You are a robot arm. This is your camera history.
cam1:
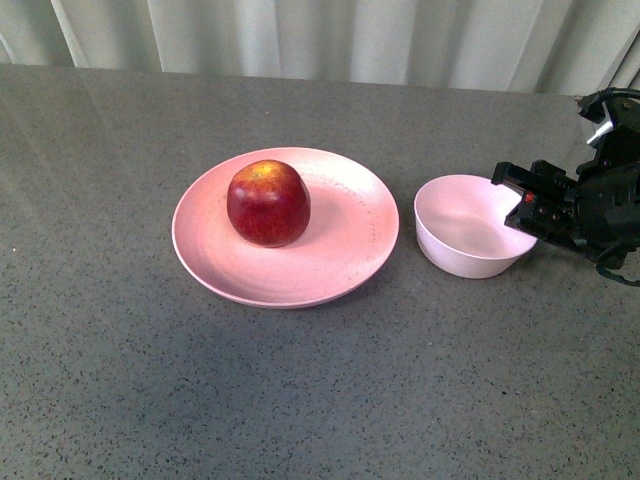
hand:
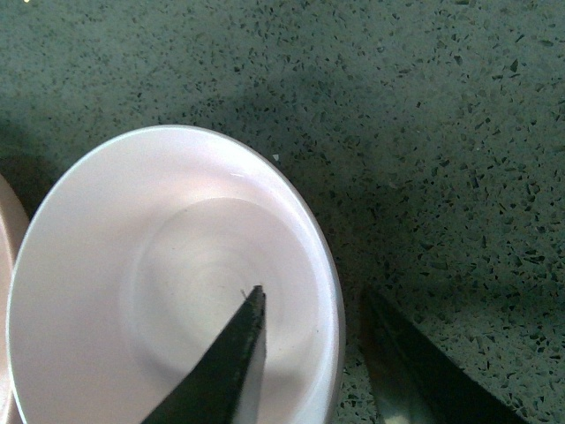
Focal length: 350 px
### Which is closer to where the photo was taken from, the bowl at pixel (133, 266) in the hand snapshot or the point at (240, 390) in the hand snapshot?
the point at (240, 390) in the hand snapshot

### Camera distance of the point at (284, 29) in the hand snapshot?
151 mm

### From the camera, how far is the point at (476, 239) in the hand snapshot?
116 mm

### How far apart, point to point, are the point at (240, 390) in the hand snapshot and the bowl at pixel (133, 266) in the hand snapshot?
103 mm

